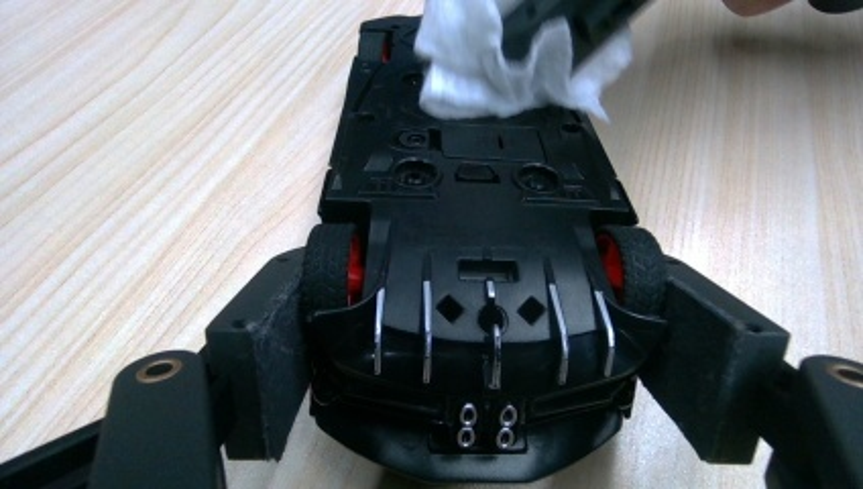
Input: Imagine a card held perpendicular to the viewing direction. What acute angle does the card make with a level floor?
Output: approximately 33 degrees
